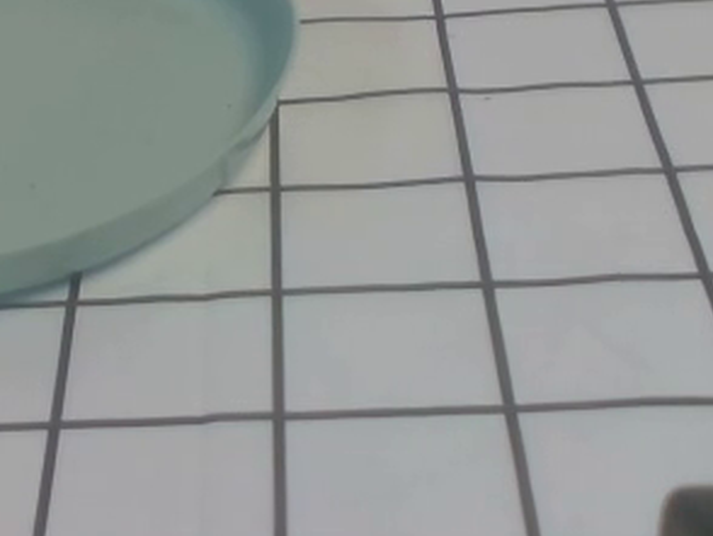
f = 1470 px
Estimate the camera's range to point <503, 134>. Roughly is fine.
0.37 metres

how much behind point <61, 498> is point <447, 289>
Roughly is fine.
0.04 metres

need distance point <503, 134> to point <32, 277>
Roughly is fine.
0.12 metres

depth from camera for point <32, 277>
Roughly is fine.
0.32 metres

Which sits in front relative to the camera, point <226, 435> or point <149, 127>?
point <226, 435>

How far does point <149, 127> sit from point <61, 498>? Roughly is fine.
0.12 metres

